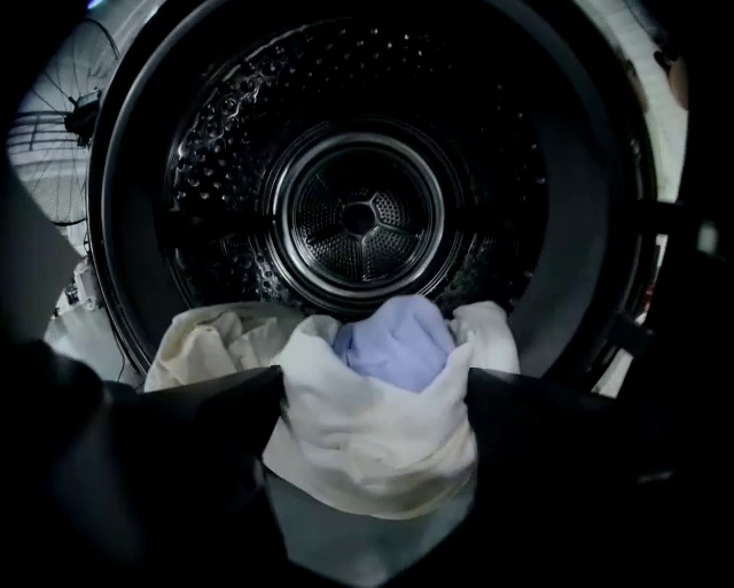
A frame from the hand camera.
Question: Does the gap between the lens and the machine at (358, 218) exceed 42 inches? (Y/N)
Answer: N.

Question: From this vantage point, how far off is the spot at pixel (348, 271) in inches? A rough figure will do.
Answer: 21

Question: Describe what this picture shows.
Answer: A dark gripper is holding pale and lavender-blue fabric in front of the open drum of a laundry machine, with part of a spoked wheel visible at the left.

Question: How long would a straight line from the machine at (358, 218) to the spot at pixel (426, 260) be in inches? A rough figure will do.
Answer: 9

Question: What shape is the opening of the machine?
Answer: The opening is round.

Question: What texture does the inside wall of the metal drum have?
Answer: Covered in small shiny bumps or dimples

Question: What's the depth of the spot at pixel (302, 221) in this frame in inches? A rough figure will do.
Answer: 19

